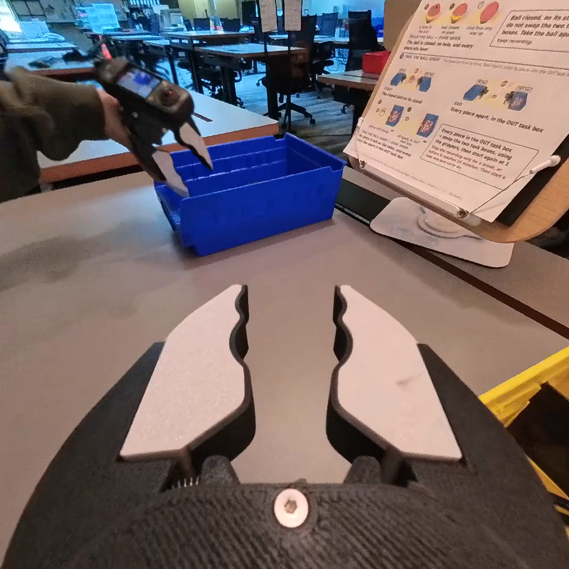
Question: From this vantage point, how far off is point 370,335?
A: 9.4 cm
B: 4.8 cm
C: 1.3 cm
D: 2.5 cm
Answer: A: 9.4 cm

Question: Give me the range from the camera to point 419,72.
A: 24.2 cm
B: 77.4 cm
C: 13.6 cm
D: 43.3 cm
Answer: D: 43.3 cm

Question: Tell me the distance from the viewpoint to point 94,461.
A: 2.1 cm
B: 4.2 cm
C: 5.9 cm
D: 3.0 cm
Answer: C: 5.9 cm

